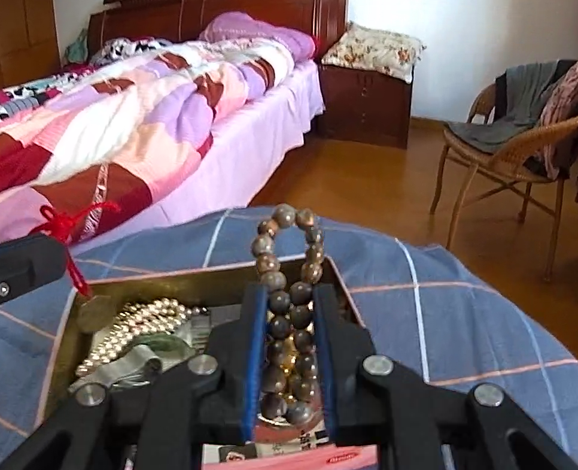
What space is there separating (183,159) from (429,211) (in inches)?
43.05

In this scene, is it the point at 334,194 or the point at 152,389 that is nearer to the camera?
the point at 152,389

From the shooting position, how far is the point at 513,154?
2.812 feet

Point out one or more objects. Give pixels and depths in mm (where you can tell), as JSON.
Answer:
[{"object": "pendant", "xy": [89, 309], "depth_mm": 249}, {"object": "dark bead bracelet", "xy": [288, 267]}, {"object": "pale pearl string", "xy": [133, 324]}, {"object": "green bangle", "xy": [167, 343]}, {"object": "pink quilt", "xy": [103, 136], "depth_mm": 753}, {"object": "blue checked cloth", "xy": [474, 333], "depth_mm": 242}]

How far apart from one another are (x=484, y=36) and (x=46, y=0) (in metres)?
3.689

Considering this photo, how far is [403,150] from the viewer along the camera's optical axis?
1991mm

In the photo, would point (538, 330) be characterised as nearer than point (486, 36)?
Yes

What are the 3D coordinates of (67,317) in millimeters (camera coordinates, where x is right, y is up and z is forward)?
(-153, -60, 217)

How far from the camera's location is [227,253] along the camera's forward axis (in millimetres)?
328

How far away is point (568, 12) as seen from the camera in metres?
1.477

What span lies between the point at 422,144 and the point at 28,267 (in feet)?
7.272

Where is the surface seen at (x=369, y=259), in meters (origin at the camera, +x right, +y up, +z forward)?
(0.071, -0.022, 0.318)

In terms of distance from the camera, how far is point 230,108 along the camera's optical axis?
43.71 inches

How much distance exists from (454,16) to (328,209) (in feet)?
4.907

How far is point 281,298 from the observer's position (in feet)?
0.393

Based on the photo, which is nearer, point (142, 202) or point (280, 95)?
point (142, 202)

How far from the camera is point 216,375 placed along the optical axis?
0.248ft

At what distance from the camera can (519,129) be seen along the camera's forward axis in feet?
3.397
